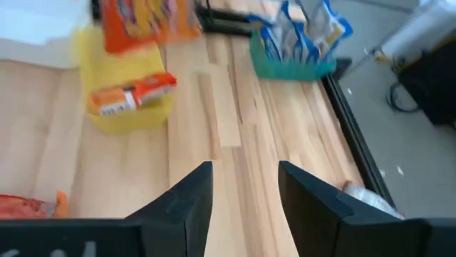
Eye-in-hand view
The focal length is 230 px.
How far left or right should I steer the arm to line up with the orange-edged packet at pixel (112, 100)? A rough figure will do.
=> 15 cm to the left
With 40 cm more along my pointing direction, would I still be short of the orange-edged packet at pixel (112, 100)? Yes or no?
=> No
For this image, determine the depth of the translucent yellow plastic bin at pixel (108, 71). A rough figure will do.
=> About 44 cm
